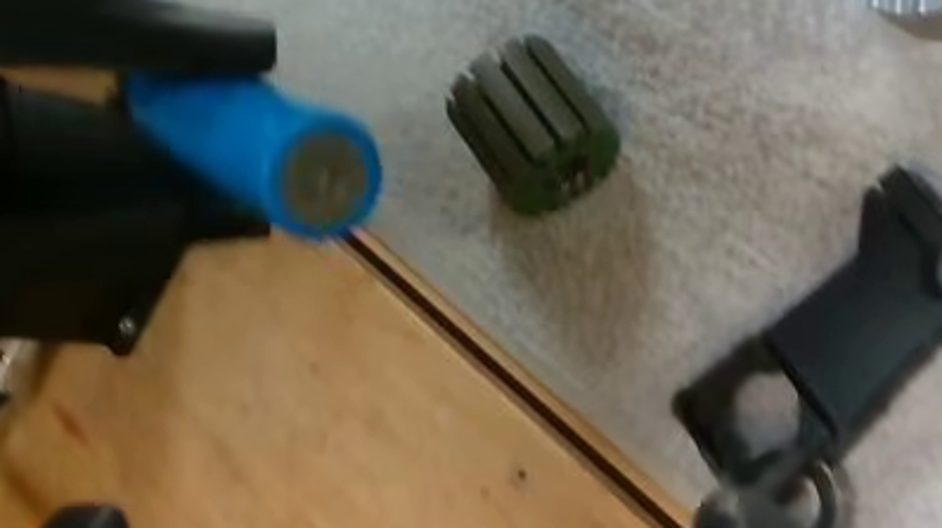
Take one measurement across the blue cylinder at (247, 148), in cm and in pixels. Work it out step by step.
Physical size ≈ 1.7 cm
Edge pixels: (229, 194), (272, 89)
Size in the image = √((272 − 229)² + (194 − 89)²) = 113 px
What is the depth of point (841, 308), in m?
0.386
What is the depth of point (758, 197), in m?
0.420
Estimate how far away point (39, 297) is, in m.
0.225
